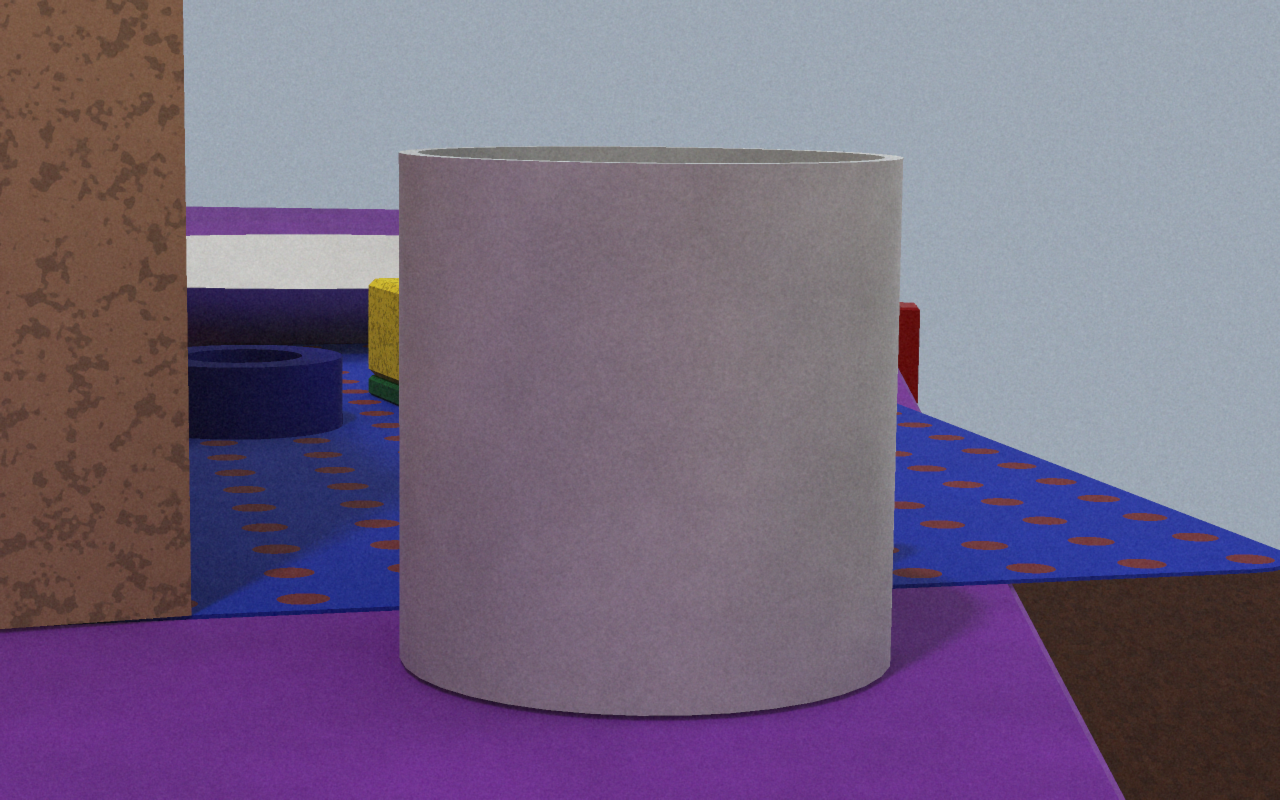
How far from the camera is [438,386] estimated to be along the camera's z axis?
0.378m

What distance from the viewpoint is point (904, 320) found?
373.3cm

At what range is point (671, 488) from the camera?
364 mm

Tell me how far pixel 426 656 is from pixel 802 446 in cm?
7.0

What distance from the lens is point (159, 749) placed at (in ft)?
1.149

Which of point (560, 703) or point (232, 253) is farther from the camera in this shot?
point (232, 253)

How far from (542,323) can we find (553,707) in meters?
0.059

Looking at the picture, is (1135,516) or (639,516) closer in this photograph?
(639,516)

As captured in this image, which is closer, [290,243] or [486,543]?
[486,543]

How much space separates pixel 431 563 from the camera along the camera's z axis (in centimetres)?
38.4

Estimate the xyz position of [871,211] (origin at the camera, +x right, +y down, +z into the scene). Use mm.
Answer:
(36, -29, 376)

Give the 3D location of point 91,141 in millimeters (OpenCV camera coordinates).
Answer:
(-94, -44, 415)

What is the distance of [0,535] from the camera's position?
418mm

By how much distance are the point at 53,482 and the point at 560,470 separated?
10.5 cm

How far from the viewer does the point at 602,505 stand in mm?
365

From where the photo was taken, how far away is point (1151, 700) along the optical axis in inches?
159.07

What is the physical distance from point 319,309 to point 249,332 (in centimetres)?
3.7

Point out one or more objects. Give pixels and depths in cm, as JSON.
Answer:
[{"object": "mug", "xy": [647, 424], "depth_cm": 36.2}]
